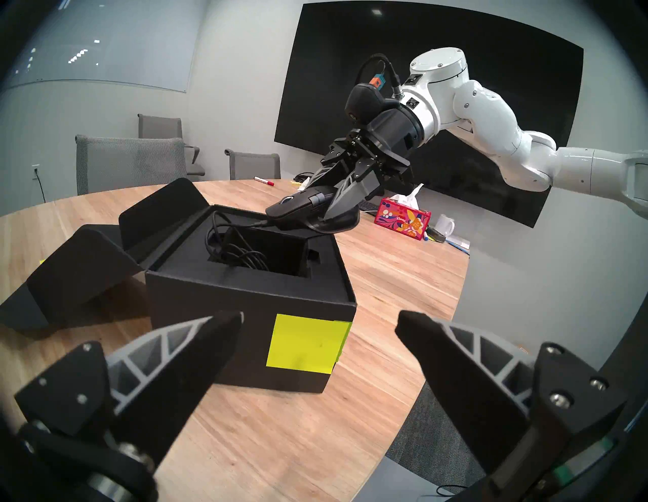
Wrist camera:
From this vantage point, how far off is the red floral tissue box near (x=401, y=218) (meters)? approx. 1.10 m
So how far away from us is the black mouse near (x=301, y=210) in this picture (meters)? approx. 0.28 m
i need the depth for the recessed insert near (x=287, y=252)
I need it in meters. approx. 0.40 m
Of the spot at pixel (x=298, y=109) and the red marker near (x=265, y=181), which is a longer way from the camera? the spot at pixel (x=298, y=109)
Could you estimate how far the white mug near (x=445, y=224) is from the camera (meters)? approx. 1.24 m
Quick one: depth of the spot at pixel (x=188, y=61) (meters)? approx. 2.12 m
